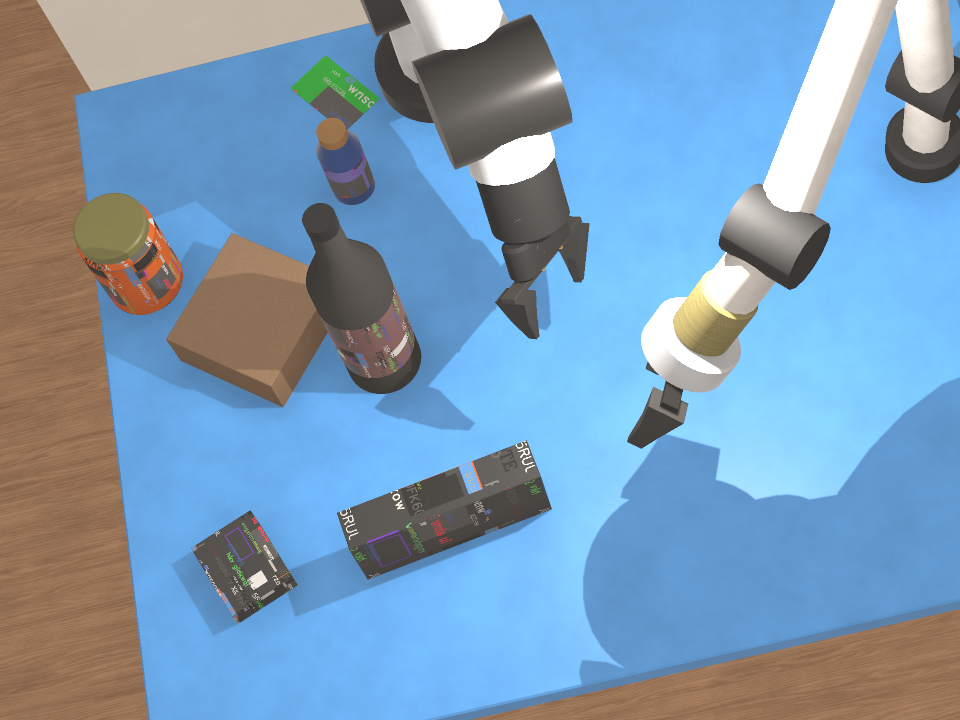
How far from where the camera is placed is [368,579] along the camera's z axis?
1.950m

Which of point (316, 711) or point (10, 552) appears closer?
point (316, 711)

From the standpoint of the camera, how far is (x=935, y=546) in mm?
1882

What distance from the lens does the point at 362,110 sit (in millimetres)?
2170

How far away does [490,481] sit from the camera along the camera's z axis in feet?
6.165

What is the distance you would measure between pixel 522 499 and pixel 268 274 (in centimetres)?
36.0

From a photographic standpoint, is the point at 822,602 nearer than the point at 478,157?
No

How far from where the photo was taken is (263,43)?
235.8 cm

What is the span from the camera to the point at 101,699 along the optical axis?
2.877 meters

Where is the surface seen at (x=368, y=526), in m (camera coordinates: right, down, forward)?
(-0.103, 0.154, 1.878)

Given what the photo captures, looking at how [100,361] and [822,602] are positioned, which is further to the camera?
[100,361]

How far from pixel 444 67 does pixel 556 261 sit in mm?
415

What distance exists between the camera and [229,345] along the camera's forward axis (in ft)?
6.615

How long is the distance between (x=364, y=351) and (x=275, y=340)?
11.9 cm

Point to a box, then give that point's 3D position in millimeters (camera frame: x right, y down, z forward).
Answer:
(251, 321), at (-227, -38, 2024)

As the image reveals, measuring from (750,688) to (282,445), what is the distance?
98.4 centimetres

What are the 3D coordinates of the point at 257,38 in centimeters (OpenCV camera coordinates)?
(-25.7, -37.1, 234.8)

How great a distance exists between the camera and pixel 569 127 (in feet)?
6.971
